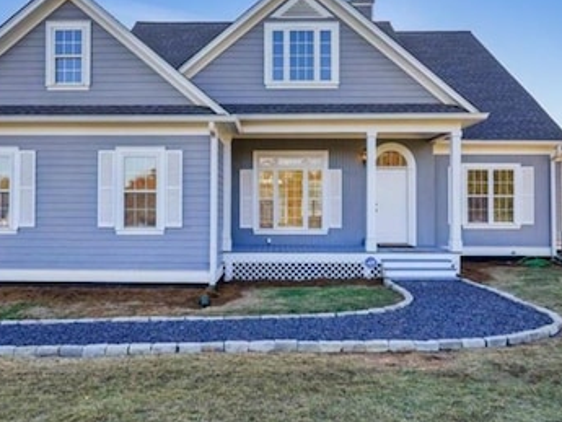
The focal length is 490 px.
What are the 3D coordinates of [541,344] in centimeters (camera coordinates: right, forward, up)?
(329, 640, -169)

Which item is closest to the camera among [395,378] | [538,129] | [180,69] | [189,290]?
[395,378]

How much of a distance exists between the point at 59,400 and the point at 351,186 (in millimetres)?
9565

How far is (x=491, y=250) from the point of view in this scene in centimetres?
1447

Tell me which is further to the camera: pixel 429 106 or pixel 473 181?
pixel 473 181

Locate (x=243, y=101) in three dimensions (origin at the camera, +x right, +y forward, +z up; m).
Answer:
(-0.93, 11.81, 2.66)

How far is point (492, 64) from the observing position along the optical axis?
54.9ft

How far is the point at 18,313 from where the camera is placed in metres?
8.07

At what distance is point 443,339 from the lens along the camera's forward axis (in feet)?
21.0

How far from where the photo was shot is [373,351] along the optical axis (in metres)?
6.09

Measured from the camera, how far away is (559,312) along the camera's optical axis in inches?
325

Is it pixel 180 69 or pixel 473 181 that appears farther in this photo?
pixel 473 181

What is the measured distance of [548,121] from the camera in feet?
48.3

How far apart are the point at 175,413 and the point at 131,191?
682cm

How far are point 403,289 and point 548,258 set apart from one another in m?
6.84

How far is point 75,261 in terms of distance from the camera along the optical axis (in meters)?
10.2

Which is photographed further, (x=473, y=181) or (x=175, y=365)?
(x=473, y=181)

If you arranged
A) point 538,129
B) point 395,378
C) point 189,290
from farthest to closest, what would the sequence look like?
point 538,129 > point 189,290 > point 395,378

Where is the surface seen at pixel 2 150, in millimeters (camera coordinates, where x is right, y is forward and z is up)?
(-5886, 10070, 1278)

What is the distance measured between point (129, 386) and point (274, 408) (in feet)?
4.92

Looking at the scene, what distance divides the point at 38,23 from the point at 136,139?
3318 millimetres

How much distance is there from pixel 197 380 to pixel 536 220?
12.7 metres

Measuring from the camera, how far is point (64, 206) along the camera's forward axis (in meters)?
10.1
